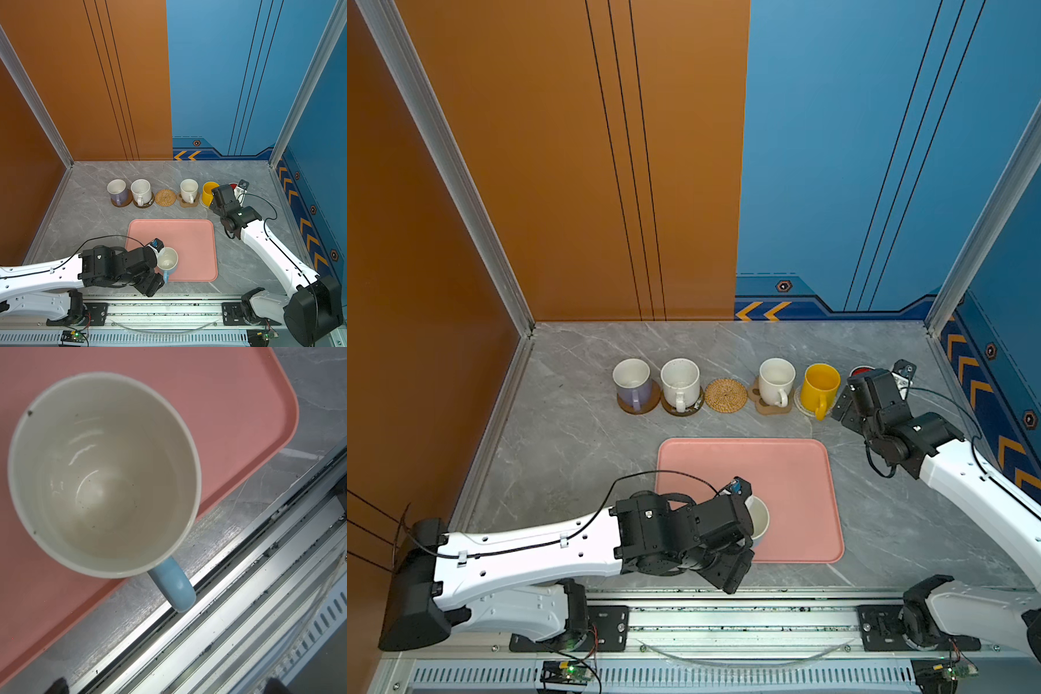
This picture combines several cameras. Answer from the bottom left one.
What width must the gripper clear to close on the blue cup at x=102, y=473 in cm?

Looks like 8.1 cm.

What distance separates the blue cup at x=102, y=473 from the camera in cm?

The camera is 19.7 cm from the blue cup at x=102, y=473.

